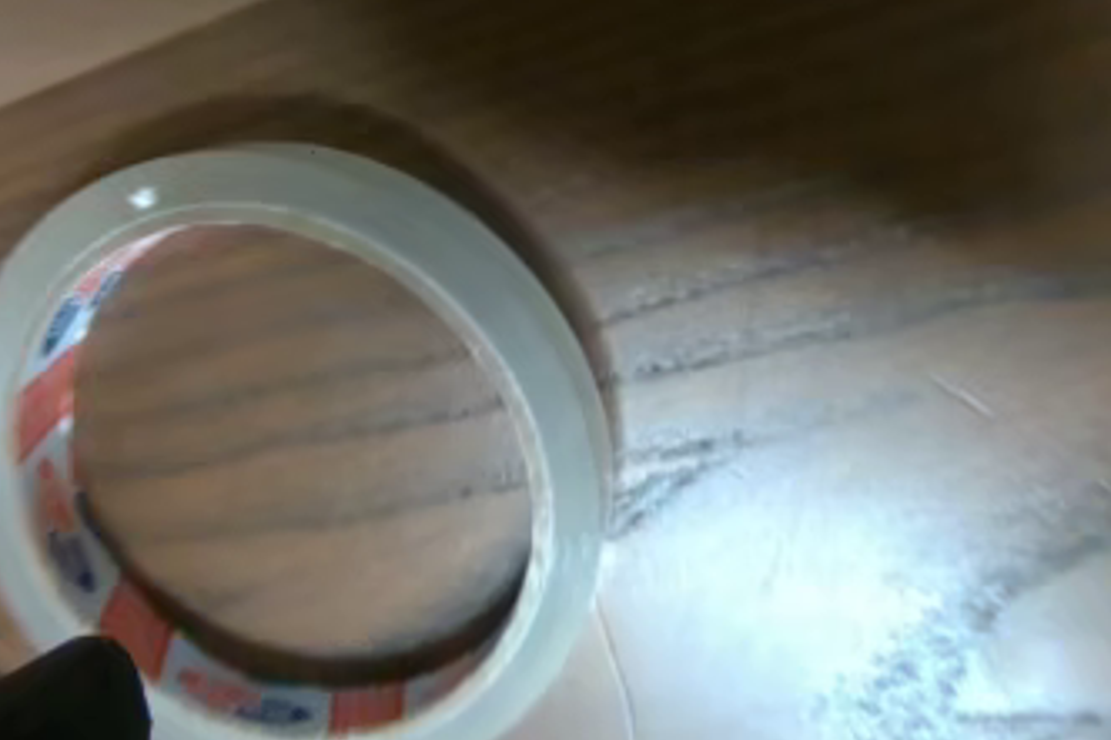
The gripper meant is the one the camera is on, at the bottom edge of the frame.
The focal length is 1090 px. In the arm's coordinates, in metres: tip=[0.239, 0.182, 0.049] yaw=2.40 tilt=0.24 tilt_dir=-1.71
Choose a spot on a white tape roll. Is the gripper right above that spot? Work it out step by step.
White tape roll: at (289, 734)
Spot straight below the gripper: (688, 478)
Offset right in the picture ≈ -0.060 m
Offset up in the picture ≈ -0.043 m
Picture right, in the arm's axes = (cos(yaw), sin(yaw)) = (cos(2.40), sin(2.40)) = (-0.737, 0.675)
Picture up, in the arm's axes = (-sin(yaw), cos(yaw)) = (-0.675, -0.737)
Move = offset right × picture right + offset up × picture up = -0.060 × (-0.737, 0.675) + (-0.043) × (-0.675, -0.737) = (0.073, -0.009) m
Target = tip + move = (0.239, 0.182) + (0.073, -0.009) = (0.312, 0.173) m
Length of the move = √(0.073² + (-0.009)²) = 0.074 m
Lined up (within 0.02 m)? 0.074 ≥ 0.02, so no
